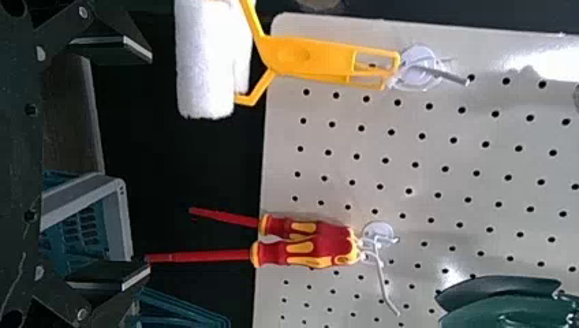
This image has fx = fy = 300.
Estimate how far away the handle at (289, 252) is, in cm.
28.0
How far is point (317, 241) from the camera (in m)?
0.275
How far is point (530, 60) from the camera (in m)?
0.252
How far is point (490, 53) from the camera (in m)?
0.255
